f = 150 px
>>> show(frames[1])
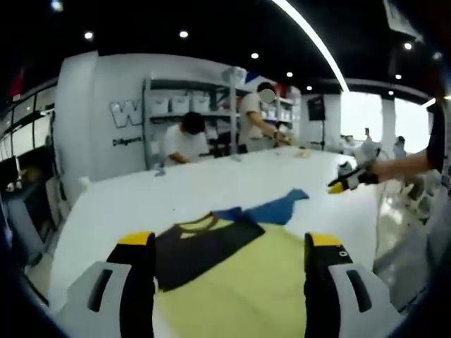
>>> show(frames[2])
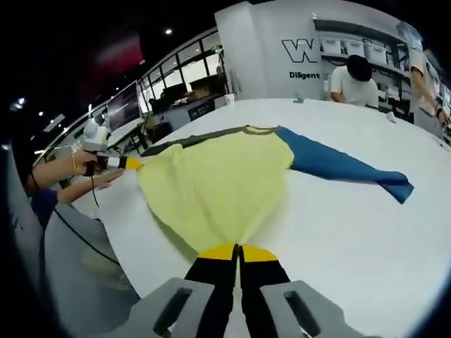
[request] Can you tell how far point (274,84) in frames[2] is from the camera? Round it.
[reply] 226 cm.
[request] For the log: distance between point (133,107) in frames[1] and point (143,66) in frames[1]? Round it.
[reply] 80 cm.
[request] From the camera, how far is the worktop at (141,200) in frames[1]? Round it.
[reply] 54 cm.
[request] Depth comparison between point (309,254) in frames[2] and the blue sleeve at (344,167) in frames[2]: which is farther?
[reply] The blue sleeve at (344,167) in frames[2].
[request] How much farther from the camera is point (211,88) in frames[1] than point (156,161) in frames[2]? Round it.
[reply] 221 cm.
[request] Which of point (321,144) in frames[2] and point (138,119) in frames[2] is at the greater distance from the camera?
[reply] Point (138,119) in frames[2].
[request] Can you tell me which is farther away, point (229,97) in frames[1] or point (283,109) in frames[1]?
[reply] Point (283,109) in frames[1].
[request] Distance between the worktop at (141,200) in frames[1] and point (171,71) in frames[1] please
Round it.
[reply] 274 cm.
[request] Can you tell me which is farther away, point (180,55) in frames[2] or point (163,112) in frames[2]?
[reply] Point (180,55) in frames[2].
